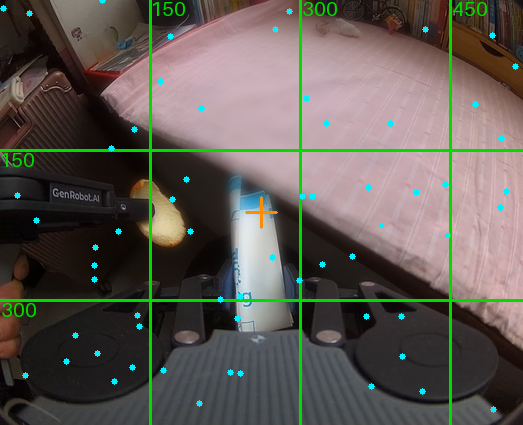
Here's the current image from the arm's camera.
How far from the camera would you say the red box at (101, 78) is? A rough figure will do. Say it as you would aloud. Thirty-nine centimetres.
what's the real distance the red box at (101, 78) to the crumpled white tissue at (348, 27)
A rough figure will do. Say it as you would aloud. Fifty-four centimetres.
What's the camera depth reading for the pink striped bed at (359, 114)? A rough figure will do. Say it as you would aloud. Twenty-six centimetres.
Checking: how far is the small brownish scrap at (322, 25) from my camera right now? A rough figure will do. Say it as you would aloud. Thirty-nine centimetres.
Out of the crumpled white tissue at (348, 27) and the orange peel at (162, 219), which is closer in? The orange peel.
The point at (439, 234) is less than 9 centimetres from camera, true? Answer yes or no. No.
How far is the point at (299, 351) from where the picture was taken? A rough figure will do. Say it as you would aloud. Five centimetres.
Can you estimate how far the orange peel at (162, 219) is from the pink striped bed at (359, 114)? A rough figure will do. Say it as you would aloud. Twenty-five centimetres.
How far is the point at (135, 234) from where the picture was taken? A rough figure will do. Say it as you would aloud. Eighty-nine centimetres.
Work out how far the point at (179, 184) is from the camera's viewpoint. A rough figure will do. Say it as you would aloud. Sixty-nine centimetres.
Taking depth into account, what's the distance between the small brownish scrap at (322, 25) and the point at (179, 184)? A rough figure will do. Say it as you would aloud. Fifty-six centimetres.
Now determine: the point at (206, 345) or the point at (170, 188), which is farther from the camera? The point at (170, 188).
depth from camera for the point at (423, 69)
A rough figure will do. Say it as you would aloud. Thirty-one centimetres.
